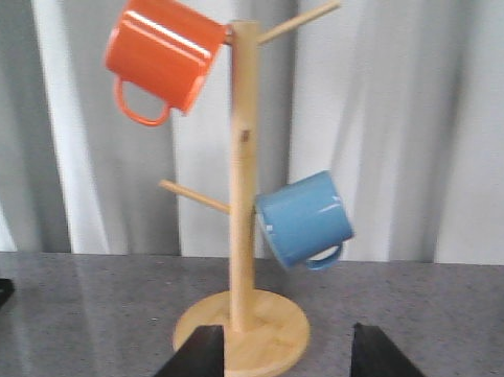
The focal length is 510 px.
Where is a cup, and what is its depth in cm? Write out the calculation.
Pixel: (302, 218)
Edge pixels: (267, 241), (344, 211)
Apparent span = √((344 − 267)² + (241 − 211)²) = 83 px
Physical span ≈ 7.0 cm
Depth = focal length × physical span ÷ apparent span = 510 × 7.0 ÷ 83 = 43.0 cm
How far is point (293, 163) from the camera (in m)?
0.607
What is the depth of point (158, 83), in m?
0.370
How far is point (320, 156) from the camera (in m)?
0.585
